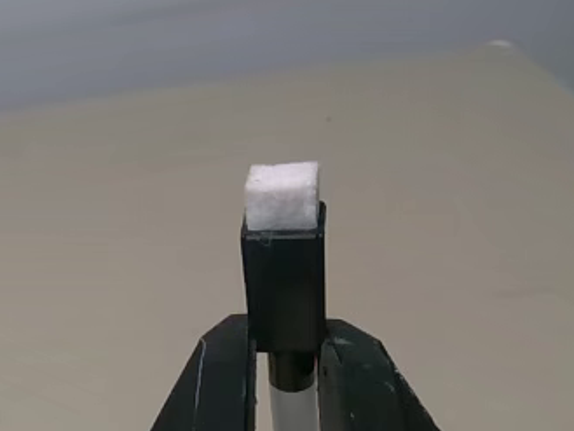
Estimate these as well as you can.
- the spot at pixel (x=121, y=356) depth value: 44.0 cm
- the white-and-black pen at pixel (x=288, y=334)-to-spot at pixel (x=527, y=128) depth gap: 60.8 cm
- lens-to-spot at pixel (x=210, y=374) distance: 10.3 cm
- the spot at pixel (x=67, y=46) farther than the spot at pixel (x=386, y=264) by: 81.8 cm
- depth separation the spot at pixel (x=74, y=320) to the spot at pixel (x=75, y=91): 88.5 cm
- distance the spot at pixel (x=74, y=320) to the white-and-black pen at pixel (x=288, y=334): 40.5 cm
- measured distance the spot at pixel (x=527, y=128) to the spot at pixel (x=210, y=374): 67.7 cm
